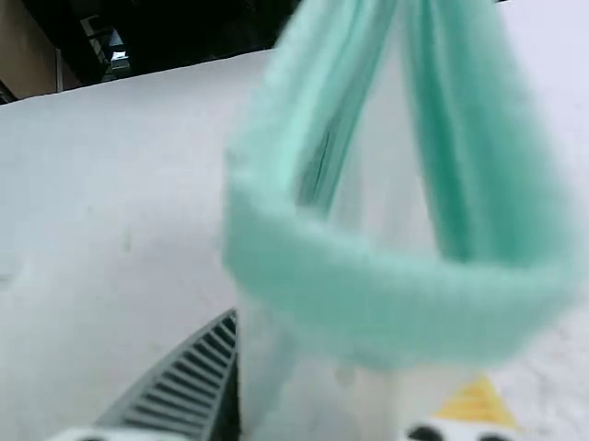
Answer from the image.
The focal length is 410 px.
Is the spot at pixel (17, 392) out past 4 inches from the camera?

yep

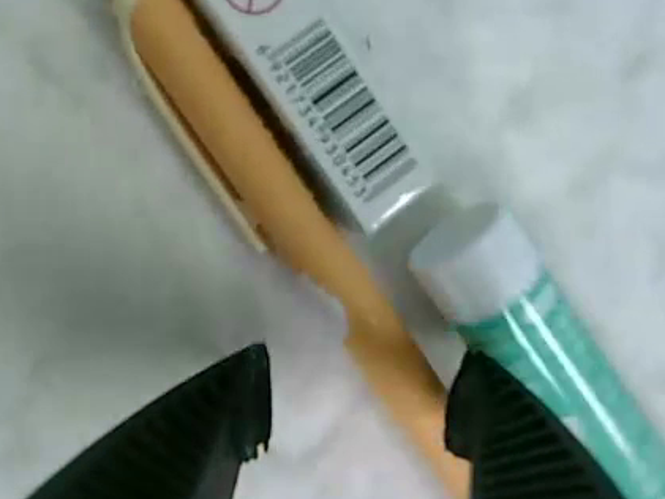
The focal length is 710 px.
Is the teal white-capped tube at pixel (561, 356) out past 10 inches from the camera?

nope

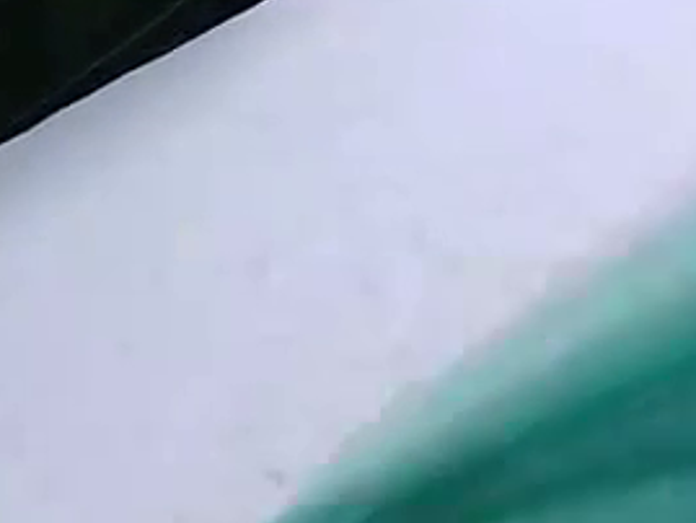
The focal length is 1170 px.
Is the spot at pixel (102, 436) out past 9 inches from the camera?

yep

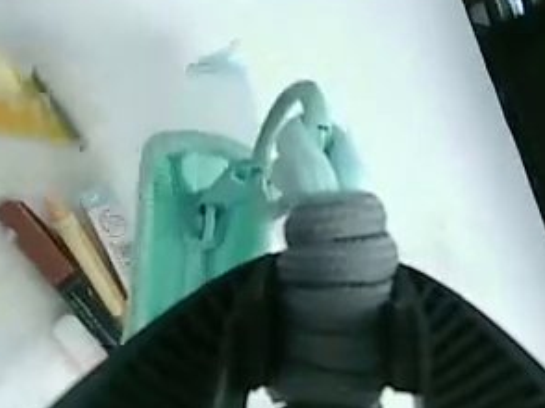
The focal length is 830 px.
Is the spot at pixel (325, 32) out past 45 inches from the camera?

nope

